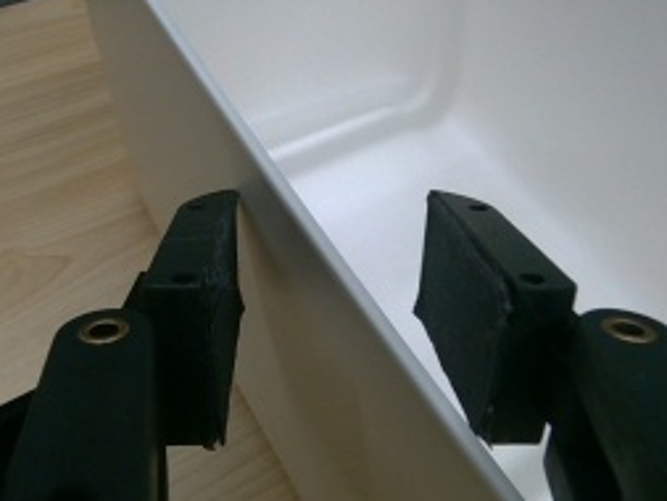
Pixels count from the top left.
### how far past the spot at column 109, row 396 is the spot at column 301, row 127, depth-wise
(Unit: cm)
Approx. 22.4 cm.

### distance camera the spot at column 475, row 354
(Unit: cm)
Approx. 9.2 cm.

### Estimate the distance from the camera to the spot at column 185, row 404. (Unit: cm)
Approx. 8.1 cm.

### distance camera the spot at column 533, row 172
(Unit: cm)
Approx. 28.1 cm.

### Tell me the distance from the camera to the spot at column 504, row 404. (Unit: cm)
Approx. 8.7 cm.

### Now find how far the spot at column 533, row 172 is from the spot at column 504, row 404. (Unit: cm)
Approx. 21.4 cm.

